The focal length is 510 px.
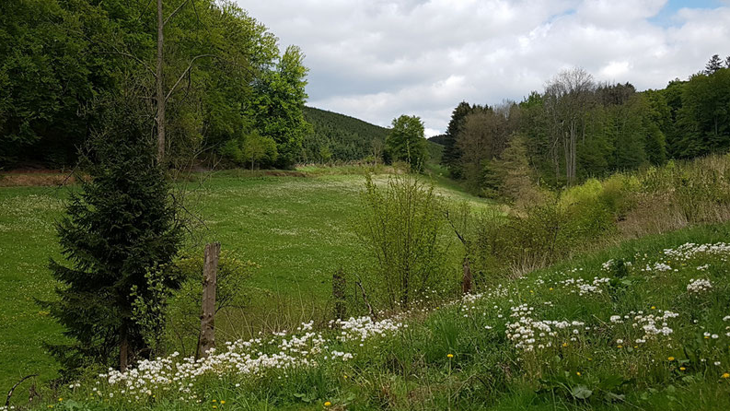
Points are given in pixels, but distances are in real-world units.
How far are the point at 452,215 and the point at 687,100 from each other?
73.9 meters

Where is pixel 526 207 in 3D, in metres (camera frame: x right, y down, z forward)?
(6.10, 0.06, 20.22)

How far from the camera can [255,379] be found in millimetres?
5881

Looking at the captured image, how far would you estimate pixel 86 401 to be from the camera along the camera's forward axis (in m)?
5.74

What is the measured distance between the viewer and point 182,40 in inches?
1500

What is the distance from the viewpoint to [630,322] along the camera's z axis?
20.6ft

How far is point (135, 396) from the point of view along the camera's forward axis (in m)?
5.90

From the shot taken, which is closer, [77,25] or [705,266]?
[705,266]

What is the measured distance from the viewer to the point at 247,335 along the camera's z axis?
11759 mm

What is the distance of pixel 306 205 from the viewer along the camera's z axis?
1591 inches

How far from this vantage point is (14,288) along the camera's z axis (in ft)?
61.2

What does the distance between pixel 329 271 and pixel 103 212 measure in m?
14.3

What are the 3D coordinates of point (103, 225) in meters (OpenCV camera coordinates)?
(-5.74, 0.43, 10.68)

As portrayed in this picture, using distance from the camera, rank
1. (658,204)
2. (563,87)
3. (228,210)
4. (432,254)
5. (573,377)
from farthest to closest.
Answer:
1. (563,87)
2. (228,210)
3. (658,204)
4. (432,254)
5. (573,377)

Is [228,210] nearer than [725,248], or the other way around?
[725,248]

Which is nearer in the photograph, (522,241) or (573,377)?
(573,377)

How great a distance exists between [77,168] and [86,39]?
11.3 feet

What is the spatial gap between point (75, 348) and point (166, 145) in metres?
5.48

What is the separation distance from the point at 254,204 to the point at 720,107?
64032 millimetres

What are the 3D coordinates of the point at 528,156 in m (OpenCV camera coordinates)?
(20.55, -6.34, 66.81)

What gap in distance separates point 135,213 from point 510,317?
26.6 ft

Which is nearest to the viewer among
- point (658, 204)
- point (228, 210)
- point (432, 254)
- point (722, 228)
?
point (722, 228)

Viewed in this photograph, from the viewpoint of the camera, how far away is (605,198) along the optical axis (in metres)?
25.0
